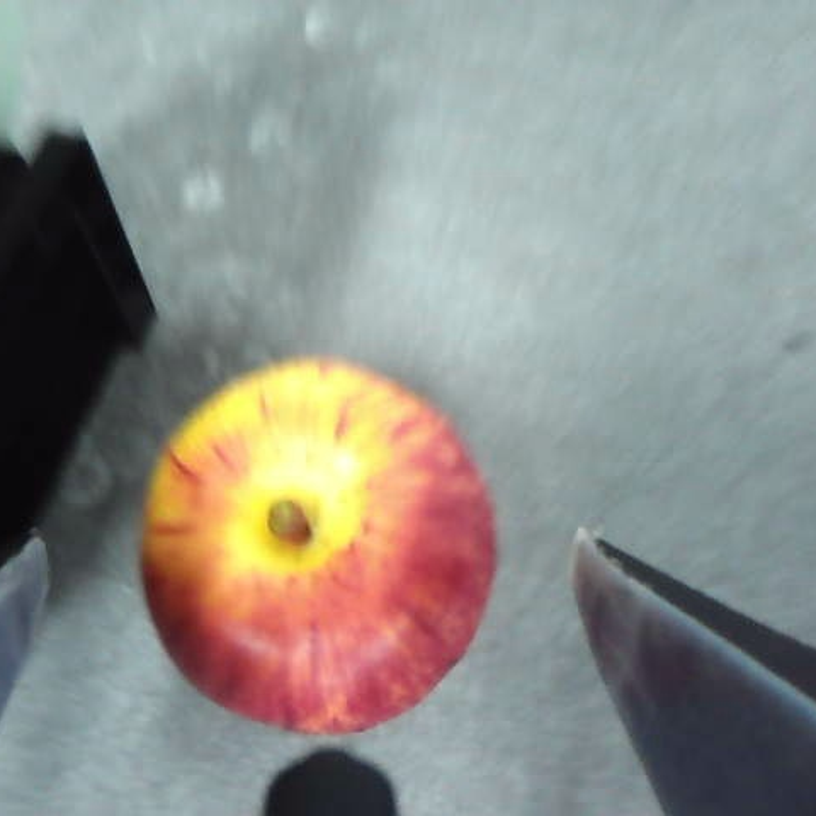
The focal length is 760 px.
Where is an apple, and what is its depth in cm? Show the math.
Location: (320, 541)
Edge pixels: (147, 493), (487, 599)
Size in the image = √((487 − 147)² + (599 − 493)²) = 356 px
Actual size ≈ 6.9 cm
Depth = focal length × actual size / size in the image = 760 × 6.9 / 356 = 14.7 cm
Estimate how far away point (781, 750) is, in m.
0.09
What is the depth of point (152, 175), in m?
0.25
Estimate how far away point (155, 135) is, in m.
0.26
